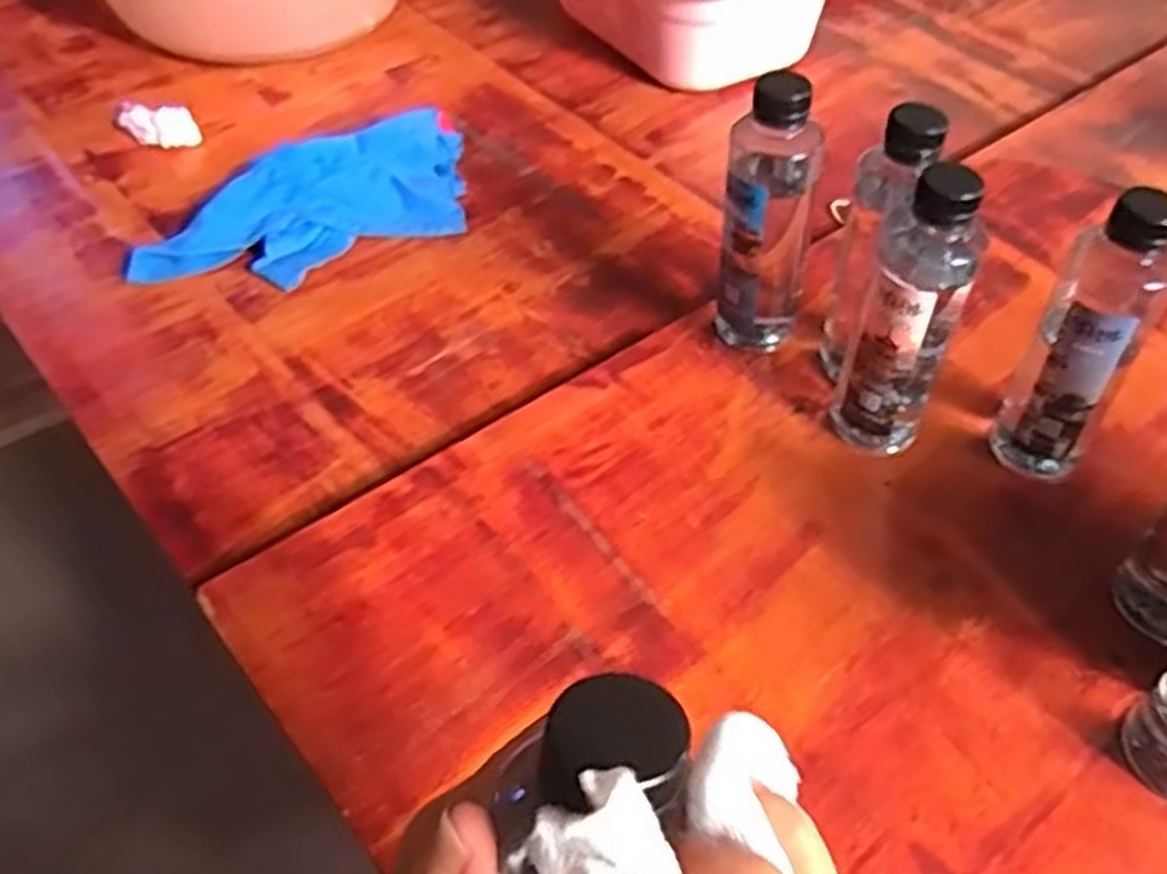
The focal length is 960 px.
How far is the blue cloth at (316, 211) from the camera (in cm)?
71.2
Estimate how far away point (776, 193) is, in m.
0.56
